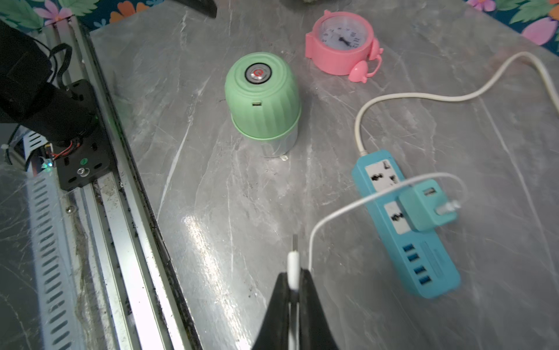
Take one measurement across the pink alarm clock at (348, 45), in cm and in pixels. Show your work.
Actual span ≈ 13.9 cm
Opposite edges: (309, 32), (380, 57)
Apparent span = sqrt((380 - 309)^2 + (57 - 32)^2) = 75 px
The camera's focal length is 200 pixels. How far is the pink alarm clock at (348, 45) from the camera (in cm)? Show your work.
Distance from the camera = focal length * actual span / apparent span = 200 * 13.9 / 75 = 37.1 cm
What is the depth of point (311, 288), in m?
0.08
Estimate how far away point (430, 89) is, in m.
0.34
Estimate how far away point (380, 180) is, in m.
0.25
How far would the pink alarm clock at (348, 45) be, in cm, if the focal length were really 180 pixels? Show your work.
Distance from the camera = focal length * actual span / apparent span = 180 * 13.9 / 75 = 33.4 cm
